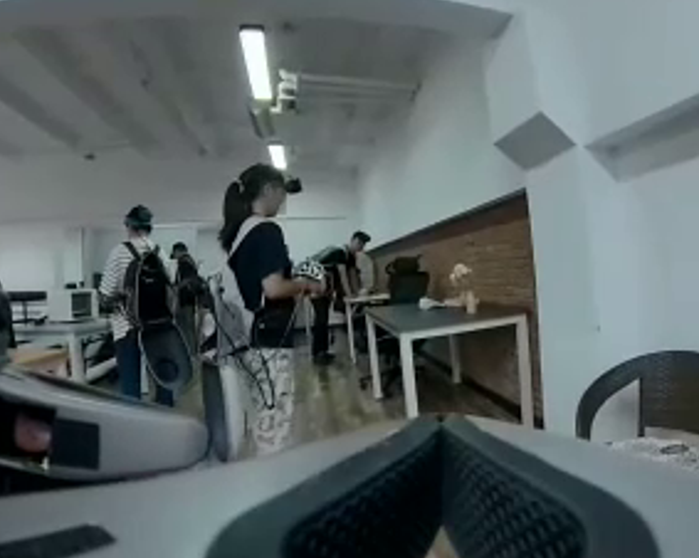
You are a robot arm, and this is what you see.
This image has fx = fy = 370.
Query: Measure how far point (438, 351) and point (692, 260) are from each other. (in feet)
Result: 10 feet or so.
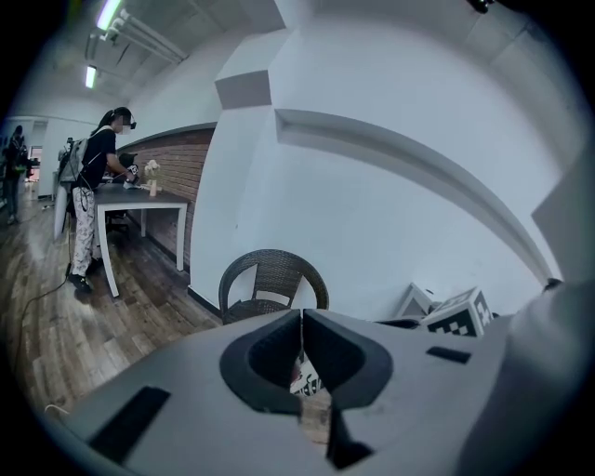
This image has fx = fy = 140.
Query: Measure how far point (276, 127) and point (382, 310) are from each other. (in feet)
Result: 5 feet or so.
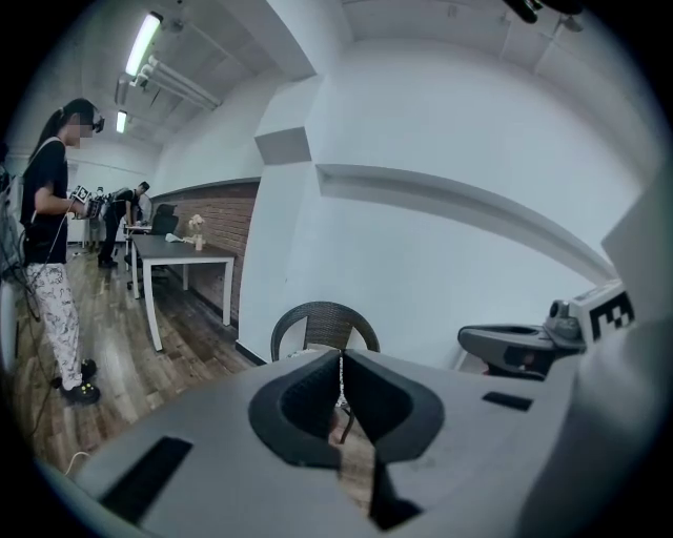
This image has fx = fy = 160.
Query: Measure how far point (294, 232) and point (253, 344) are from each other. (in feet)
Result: 3 feet or so.
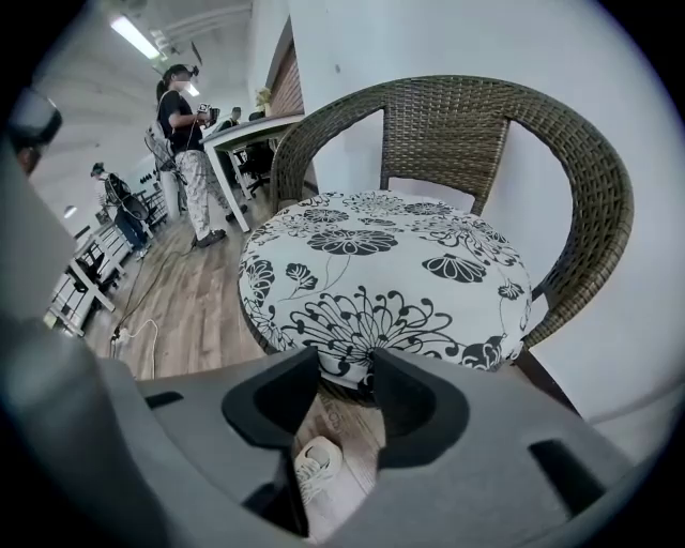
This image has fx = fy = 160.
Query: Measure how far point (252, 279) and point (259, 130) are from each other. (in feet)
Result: 4 feet or so.
